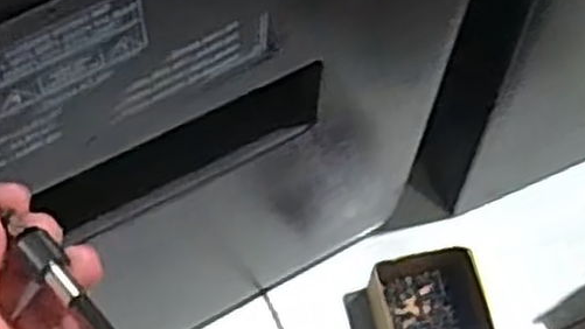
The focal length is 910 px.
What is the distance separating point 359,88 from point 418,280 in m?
0.193

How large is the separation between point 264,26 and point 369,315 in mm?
459

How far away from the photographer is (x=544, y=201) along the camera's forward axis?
1019 millimetres

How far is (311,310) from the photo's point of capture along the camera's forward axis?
2.871 feet

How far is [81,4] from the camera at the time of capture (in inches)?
15.19

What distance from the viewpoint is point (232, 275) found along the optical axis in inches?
34.78

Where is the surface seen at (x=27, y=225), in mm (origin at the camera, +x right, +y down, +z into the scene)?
(-100, 23, 348)

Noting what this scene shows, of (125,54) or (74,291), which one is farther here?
(125,54)

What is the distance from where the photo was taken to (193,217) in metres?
0.899

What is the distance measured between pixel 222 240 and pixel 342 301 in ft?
0.431

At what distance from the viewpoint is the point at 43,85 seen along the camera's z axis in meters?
0.410

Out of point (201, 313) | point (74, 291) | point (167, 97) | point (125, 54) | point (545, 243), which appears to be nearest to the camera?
point (74, 291)

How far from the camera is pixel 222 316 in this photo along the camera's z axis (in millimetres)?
869

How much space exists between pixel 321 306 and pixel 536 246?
0.818 feet

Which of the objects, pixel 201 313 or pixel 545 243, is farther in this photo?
pixel 545 243

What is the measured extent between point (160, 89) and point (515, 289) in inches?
22.18

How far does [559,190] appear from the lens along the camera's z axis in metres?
1.020

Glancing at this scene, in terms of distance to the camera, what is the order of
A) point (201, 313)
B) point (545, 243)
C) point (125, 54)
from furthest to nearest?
point (545, 243) > point (201, 313) > point (125, 54)

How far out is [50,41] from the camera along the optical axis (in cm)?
39.0

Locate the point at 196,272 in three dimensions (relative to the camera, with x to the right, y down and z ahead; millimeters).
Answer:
(-92, 104, 876)

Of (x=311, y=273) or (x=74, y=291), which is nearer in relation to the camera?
(x=74, y=291)

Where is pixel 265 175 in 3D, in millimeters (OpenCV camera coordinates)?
(-27, 11, 914)

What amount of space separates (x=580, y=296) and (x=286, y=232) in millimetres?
293
